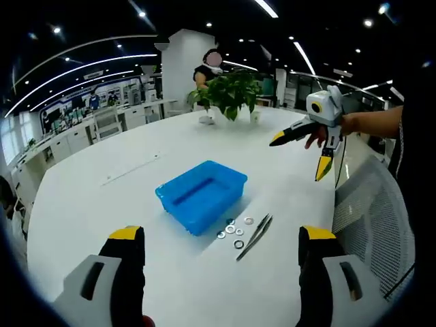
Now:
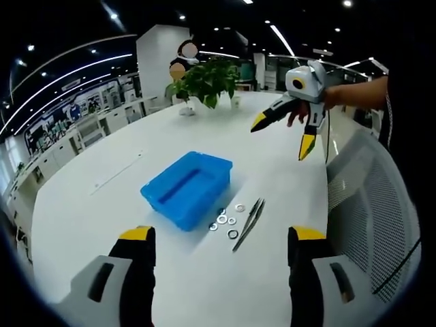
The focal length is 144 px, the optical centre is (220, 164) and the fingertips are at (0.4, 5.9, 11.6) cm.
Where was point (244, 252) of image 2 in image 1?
[249, 262]
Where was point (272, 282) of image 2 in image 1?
[275, 291]
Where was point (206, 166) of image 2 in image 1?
[221, 176]
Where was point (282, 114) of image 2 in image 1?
[301, 135]
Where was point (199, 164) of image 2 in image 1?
[214, 173]
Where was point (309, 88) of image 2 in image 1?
[326, 112]
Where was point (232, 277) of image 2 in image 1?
[233, 284]
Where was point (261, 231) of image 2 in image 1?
[266, 244]
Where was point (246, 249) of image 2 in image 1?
[251, 259]
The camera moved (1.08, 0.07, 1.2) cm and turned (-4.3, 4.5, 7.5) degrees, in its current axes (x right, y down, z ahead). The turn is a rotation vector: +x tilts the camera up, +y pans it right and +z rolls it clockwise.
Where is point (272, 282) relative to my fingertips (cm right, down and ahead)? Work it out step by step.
Same point in image 1: (275, 291)
Lens distortion: too large to triangulate
Depth ≈ 14.5 cm
Right of the camera ≈ 7.5 cm
Down from the camera ≈ 17.0 cm
Offset = (right, down, depth) − fingertips = (7.5, 17.0, 14.5) − (0.4, 5.9, 11.6) = (7.1, 11.1, 2.9) cm
Between the fingers? no
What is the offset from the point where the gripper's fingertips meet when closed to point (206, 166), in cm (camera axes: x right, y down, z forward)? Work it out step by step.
Same point in image 1: (221, 176)
Lens distortion: small
Without the rotation = (221, 176) rotated by (4.3, -4.5, -7.5) degrees = (211, 166)
Shift in x = 211 − 206 = 5 px, too small to triangulate
Depth ≈ 34.8 cm
Right of the camera = (x − centre x) × depth / focal length = (206 − 220) × 34.8 / 144 = -3.4 cm
Down from the camera = (y − centre y) × depth / focal length = (166 − 164) × 34.8 / 144 = 0.5 cm
Offset = (right, down, depth) − fingertips = (-3.4, 0.5, 34.8) − (0.4, 5.9, 11.6) = (-3.8, -5.4, 23.2) cm
Between the fingers? no
